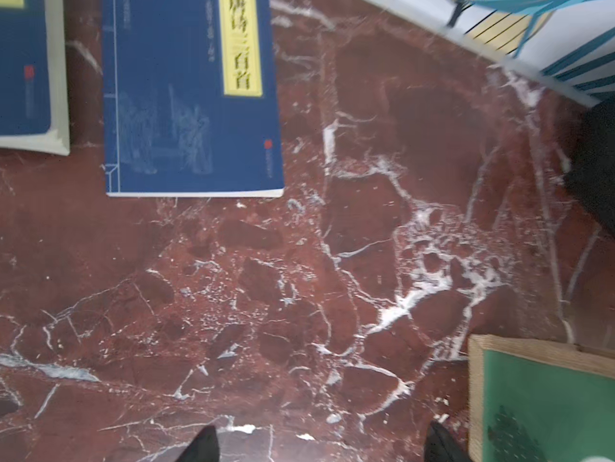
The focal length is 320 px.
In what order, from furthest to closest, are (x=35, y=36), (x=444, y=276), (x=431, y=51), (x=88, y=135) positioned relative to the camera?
1. (x=431, y=51)
2. (x=444, y=276)
3. (x=88, y=135)
4. (x=35, y=36)

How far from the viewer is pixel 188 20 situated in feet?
0.922

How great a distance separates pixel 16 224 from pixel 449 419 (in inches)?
15.37

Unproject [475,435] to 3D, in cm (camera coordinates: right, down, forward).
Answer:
(17.0, 19.4, 30.8)

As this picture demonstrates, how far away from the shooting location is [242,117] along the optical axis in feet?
0.911

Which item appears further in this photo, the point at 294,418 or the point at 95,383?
the point at 294,418

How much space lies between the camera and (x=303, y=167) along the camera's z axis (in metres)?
0.301

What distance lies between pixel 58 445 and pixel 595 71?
2.342 ft

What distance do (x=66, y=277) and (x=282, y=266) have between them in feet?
0.504

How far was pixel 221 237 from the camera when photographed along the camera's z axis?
268 mm

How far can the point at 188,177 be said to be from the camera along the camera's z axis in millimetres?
258

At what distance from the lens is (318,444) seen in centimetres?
26.3

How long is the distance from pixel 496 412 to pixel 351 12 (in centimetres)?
40.6

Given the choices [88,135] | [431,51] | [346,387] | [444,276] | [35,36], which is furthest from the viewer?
[431,51]

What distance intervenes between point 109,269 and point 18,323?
60mm

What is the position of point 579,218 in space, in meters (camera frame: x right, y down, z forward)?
(0.364, -0.015, 0.417)

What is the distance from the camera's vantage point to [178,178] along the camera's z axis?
25.6cm

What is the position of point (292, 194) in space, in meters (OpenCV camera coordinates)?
(-0.013, -0.030, 0.294)

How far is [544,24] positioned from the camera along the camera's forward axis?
1.321ft

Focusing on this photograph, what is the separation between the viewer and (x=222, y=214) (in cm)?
27.2

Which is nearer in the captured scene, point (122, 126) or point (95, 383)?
point (95, 383)

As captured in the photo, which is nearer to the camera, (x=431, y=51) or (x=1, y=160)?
(x=1, y=160)

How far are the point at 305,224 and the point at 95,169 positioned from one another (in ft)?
0.541
